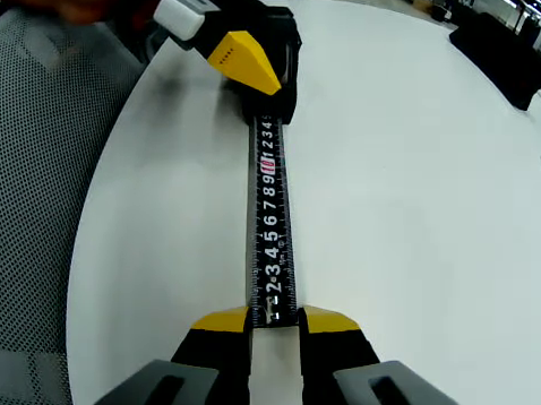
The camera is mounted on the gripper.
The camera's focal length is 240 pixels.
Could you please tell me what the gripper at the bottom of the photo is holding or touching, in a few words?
The end of a black numbered strip
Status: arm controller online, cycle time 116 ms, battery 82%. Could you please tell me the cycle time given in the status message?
The cycle time is 116 ms.
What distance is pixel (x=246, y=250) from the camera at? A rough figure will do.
6 inches.
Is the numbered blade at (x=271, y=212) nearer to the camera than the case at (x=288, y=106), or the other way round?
The numbered blade.
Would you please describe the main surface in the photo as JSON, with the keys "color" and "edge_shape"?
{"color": "white", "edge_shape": "curved"}
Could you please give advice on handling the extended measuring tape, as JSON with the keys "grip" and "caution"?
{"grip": "hold the end of the blade securely", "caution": "let it retract slowly so it does not snap back"}
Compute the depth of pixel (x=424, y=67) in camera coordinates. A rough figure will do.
10 inches.
